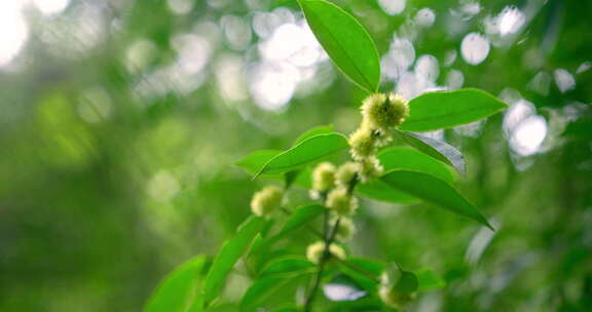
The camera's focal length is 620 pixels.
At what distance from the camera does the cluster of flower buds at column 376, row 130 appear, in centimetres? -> The depth is 19.9 centimetres.
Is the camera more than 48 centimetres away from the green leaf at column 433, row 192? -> no
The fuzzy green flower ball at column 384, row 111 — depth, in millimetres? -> Close to 196 millimetres.
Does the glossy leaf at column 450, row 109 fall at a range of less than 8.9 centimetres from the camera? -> no
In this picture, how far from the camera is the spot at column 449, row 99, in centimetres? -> Approximately 19.4 centimetres.
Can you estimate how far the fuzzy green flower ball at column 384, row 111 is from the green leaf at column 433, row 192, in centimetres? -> About 3.1 centimetres, straight-line.
